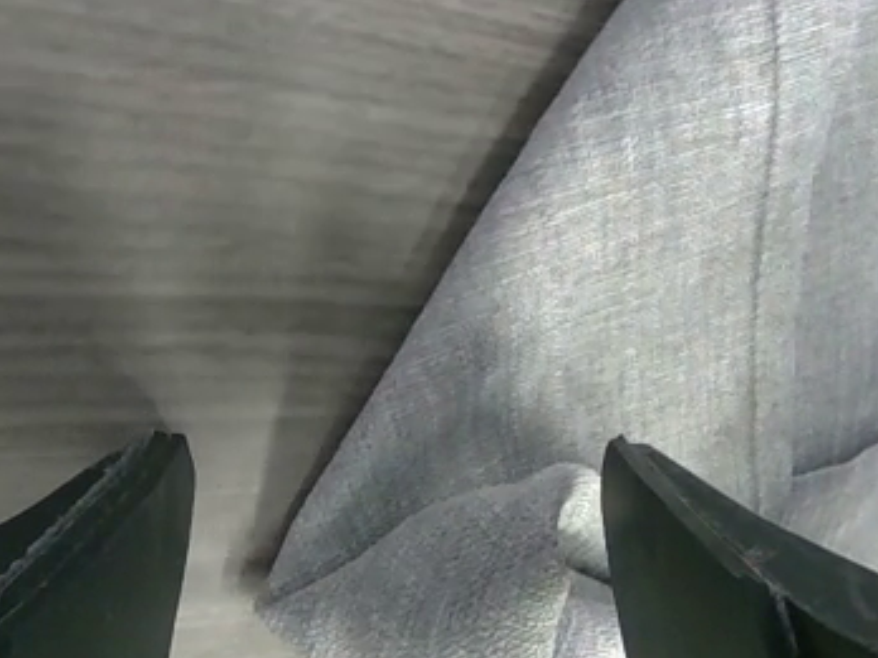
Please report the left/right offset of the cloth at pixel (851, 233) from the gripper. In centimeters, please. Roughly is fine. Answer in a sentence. The side offset from the fingertips to the cloth at pixel (851, 233) works out to 10 centimetres right.
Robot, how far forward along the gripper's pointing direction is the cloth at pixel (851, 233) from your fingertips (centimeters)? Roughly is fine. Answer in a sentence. Only counting the approach direction, the cloth at pixel (851, 233) is forward of the fingertip plane by 7 centimetres.
